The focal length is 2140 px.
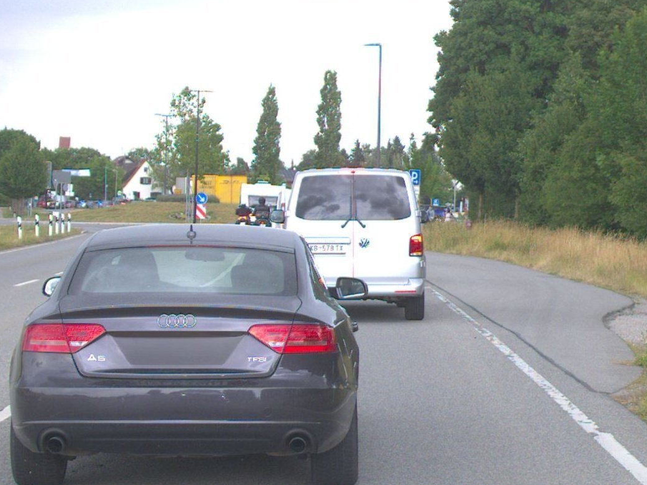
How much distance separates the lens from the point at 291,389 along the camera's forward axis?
33.9ft

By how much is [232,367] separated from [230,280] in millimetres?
600

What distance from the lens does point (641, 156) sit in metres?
63.9

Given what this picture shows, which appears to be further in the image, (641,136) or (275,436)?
(641,136)

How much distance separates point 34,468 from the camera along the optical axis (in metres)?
11.0

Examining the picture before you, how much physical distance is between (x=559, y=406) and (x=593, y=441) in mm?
2392

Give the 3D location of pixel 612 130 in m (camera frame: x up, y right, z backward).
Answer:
(3.58, 9.29, -68.41)

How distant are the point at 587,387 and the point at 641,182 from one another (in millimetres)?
46006

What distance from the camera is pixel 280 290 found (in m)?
10.8

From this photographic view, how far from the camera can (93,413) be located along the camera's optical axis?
10355mm

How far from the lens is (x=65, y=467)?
10994 mm

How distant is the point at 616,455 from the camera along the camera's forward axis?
1316 centimetres

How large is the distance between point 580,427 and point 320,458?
4667 millimetres

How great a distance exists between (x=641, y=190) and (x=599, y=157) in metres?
3.57

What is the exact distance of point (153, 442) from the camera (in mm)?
10353

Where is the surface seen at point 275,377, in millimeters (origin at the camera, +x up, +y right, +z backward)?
(-648, -231, -10377)

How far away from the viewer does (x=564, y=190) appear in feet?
254

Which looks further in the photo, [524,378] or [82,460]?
[524,378]

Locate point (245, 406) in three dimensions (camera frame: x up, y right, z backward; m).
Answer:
(-0.78, -0.37, -10.31)

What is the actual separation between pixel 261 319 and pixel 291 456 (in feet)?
2.23

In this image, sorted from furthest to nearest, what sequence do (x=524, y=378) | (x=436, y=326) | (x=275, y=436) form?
(x=436, y=326) → (x=524, y=378) → (x=275, y=436)

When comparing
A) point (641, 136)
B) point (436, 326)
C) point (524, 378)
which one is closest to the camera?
point (524, 378)
